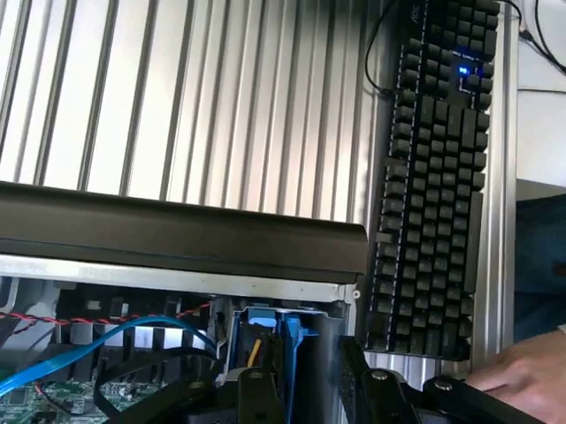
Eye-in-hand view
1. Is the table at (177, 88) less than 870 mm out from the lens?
yes
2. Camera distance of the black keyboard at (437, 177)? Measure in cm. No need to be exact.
I'd estimate 39 cm.
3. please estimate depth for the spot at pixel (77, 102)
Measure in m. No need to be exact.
Looks like 0.35 m.
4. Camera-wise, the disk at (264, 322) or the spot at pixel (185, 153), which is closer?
I'd say the disk at (264, 322).
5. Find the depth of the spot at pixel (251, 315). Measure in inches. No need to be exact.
The camera is 8 in from the spot at pixel (251, 315).
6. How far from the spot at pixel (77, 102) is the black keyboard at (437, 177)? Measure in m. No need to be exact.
About 0.39 m.
